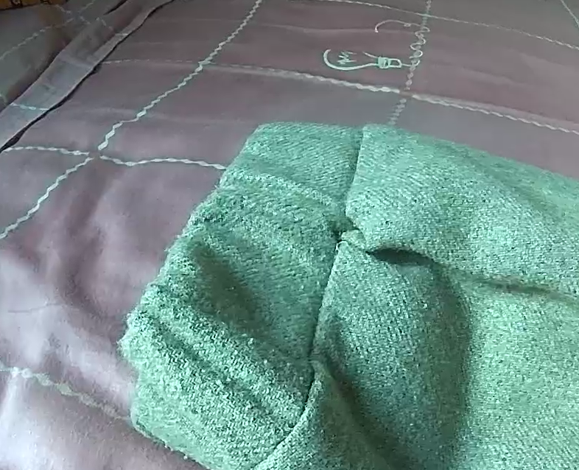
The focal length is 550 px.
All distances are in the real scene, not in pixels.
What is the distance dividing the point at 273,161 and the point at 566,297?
0.374ft

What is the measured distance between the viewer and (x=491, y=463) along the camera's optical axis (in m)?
0.13

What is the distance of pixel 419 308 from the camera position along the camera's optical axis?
0.15 meters

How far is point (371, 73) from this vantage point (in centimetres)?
38.6

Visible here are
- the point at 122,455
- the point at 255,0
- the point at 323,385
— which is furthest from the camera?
the point at 255,0

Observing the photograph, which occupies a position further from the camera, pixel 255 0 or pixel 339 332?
pixel 255 0

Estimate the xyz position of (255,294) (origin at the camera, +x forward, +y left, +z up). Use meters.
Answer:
(0.149, 0.009, -0.016)

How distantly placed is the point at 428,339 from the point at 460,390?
0.02 metres

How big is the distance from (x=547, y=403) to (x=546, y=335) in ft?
0.08

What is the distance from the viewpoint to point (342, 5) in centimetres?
48.8

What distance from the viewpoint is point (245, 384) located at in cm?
12.6

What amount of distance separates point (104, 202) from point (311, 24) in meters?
0.28

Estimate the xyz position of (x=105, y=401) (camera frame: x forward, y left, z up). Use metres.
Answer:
(0.170, 0.062, -0.054)

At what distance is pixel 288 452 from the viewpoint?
0.383 feet

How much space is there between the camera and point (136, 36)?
466mm

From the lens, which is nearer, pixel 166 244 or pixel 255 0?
pixel 166 244

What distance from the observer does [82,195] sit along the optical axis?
270 mm

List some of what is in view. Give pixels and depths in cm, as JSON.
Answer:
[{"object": "grey-green knitted pants", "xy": [524, 323], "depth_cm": 16.3}]
